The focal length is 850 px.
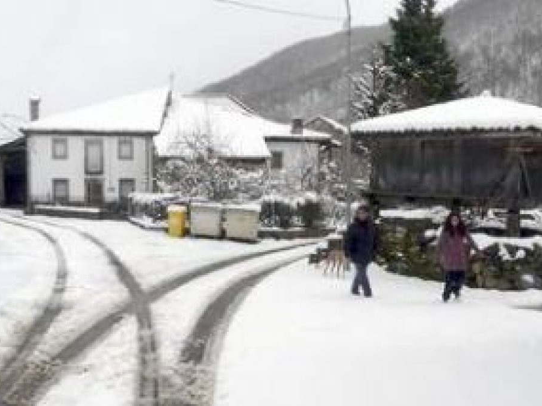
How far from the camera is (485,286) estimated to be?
55.1ft

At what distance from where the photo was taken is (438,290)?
1705 cm

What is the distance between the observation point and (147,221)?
32.1m

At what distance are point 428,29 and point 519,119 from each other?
2245 centimetres

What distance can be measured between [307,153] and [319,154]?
218 centimetres

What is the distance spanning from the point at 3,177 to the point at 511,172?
135 feet

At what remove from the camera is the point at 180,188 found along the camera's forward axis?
36.0 metres

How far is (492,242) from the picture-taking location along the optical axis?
55.5 ft

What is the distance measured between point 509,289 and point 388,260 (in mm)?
3562

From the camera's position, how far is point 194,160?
121ft

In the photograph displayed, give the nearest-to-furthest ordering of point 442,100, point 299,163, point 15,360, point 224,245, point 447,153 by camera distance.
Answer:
1. point 15,360
2. point 447,153
3. point 224,245
4. point 442,100
5. point 299,163

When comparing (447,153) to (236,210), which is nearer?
(447,153)

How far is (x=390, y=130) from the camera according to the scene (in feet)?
62.8

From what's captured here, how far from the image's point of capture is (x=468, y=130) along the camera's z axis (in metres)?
17.5

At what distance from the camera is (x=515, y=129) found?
55.6 ft

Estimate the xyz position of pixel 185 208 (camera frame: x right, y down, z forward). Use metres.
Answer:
(-2.79, 0.18, 28.13)

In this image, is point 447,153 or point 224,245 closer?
point 447,153

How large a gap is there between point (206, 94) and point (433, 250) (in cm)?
4315

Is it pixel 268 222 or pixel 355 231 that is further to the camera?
pixel 268 222

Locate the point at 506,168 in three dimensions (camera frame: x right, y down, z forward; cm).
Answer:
(494, -73, 1781)

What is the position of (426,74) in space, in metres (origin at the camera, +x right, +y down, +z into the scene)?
(6.95, -5.77, 38.06)

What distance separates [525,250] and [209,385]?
365 inches

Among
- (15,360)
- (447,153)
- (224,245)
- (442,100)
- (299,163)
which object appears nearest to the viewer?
(15,360)
